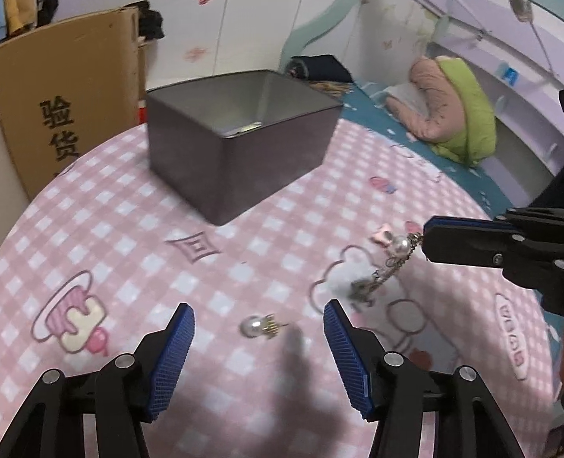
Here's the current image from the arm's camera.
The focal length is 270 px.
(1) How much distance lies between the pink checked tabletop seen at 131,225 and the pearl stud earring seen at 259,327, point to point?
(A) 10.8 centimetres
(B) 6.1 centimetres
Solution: A
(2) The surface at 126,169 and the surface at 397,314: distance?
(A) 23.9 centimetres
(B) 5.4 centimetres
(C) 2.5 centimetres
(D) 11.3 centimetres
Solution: A
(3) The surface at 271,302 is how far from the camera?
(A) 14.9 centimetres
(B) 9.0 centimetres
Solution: A
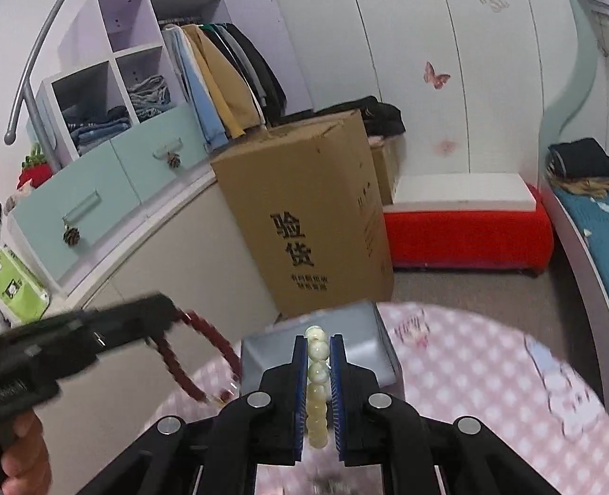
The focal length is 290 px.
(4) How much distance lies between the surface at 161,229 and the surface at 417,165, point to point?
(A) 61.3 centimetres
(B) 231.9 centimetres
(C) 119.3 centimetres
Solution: C
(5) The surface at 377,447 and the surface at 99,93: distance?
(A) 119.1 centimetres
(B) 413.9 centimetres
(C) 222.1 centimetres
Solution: A
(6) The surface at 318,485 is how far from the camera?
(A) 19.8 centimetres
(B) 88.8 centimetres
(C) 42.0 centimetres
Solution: A
